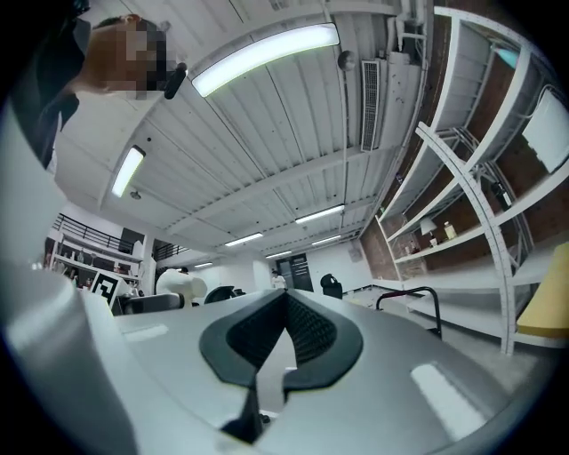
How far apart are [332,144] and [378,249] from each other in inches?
158.70

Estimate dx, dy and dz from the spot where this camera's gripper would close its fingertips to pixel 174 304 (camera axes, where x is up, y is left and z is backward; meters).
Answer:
(-0.054, 0.143, -0.021)

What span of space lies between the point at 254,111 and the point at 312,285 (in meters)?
5.588

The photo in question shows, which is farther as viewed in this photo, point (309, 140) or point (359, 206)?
point (359, 206)

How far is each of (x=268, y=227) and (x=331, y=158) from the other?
2.697 m

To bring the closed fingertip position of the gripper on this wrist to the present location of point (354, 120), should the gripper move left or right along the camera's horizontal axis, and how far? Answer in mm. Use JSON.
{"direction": "right", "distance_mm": 916}

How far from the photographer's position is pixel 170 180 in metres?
1.706

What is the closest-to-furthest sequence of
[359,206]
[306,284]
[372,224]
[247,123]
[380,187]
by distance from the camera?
[247,123] → [380,187] → [359,206] → [372,224] → [306,284]

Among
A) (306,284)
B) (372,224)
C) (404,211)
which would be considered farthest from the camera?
(306,284)

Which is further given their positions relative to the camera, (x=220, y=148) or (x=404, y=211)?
(x=404, y=211)

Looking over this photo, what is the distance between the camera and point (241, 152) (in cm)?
168.1

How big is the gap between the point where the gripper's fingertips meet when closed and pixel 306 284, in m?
5.660

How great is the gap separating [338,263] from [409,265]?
338.1 cm

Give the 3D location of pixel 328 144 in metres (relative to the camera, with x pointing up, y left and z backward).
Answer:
(1.194, -0.602, -1.813)

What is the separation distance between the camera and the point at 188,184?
1.894 m

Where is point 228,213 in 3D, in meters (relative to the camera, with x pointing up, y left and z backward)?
(0.219, 1.372, -2.919)

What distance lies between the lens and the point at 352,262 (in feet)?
17.044

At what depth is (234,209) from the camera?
282.1 centimetres

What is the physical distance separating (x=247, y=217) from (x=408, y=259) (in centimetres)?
331.0

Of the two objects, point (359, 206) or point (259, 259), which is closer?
point (359, 206)

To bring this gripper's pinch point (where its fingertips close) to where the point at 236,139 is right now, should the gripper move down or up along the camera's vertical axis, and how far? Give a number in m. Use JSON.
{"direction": "up", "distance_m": 1.127}

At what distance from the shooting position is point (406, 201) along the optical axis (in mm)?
1721

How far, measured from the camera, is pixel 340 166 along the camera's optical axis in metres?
2.274

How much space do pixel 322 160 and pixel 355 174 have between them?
1024mm

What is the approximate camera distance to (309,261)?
548.4 cm

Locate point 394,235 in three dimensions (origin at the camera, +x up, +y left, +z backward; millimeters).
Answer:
(-209, -1732, -1861)

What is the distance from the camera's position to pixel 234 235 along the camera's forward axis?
13.121 feet
